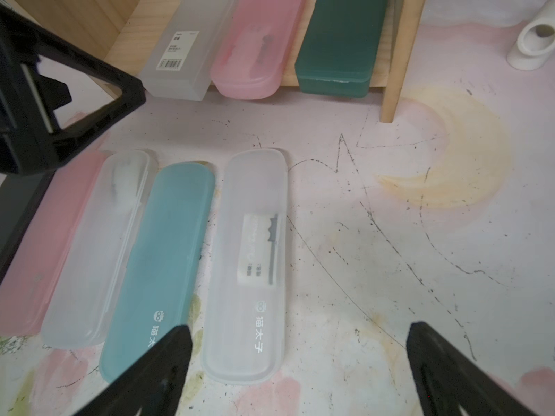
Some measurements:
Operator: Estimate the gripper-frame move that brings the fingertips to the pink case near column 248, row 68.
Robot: The TCP reaches the pink case near column 248, row 68 after a tool-frame translation of 2.0 inches to the left, 3.8 inches up and 7.9 inches forward.
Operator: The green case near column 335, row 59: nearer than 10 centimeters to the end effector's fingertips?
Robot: No
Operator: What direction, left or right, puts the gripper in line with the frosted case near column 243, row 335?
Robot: The frosted case near column 243, row 335? left.
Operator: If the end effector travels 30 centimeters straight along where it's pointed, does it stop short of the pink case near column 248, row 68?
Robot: No
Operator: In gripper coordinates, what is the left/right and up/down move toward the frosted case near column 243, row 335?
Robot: The gripper should go 1.9 inches to the left and 4.2 inches down.
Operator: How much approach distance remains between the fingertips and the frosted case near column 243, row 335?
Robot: Around 3.0 inches to go.
